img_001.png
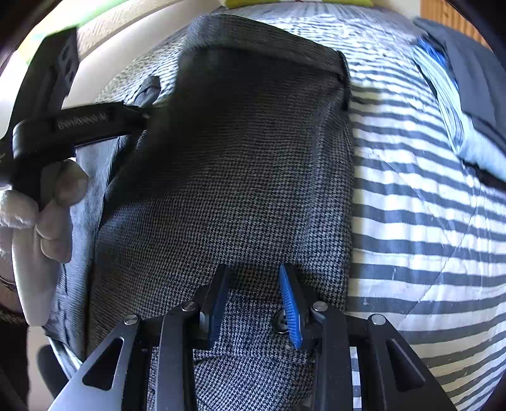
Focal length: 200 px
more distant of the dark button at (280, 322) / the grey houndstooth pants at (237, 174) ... grey houndstooth pants
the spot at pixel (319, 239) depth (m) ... 0.110
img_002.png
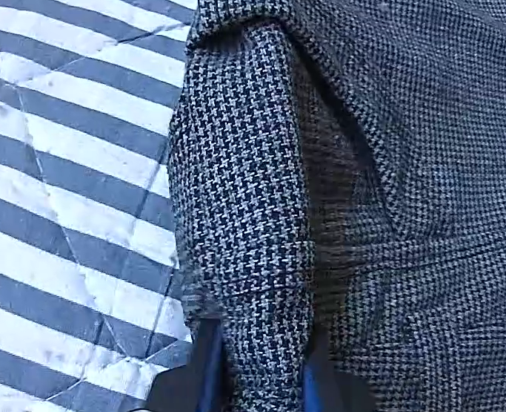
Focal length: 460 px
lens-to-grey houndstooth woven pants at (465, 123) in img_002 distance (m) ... 0.188
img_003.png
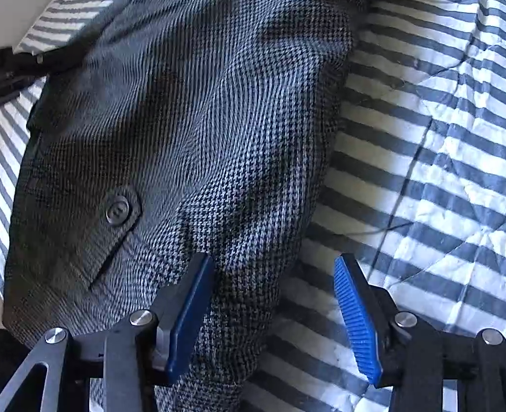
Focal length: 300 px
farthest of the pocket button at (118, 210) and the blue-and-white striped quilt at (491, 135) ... pocket button
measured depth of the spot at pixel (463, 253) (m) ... 0.133
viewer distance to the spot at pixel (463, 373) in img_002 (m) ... 0.140
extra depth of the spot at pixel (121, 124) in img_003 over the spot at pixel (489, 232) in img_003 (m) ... 0.069
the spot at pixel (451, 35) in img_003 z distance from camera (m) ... 0.164
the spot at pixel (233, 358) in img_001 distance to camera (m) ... 0.095
